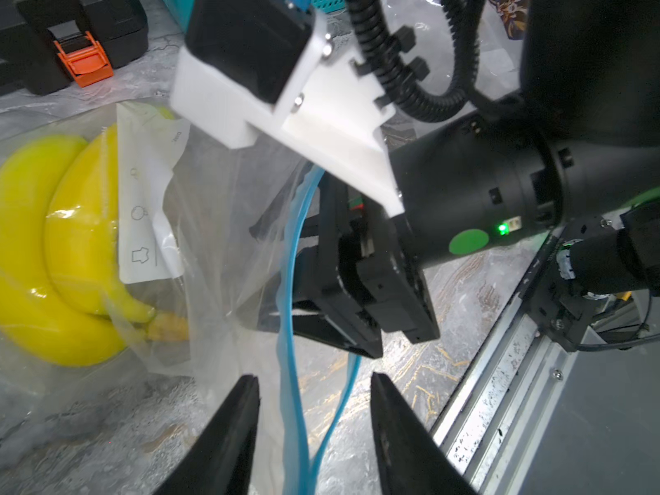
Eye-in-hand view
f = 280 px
the white label @ <142, 250> sideways distance from gripper: Left: 12 cm.
the banana @ <64, 335> sideways distance from gripper: Left: 16 cm.
measured depth of the banana @ <64, 335>: 18 cm.
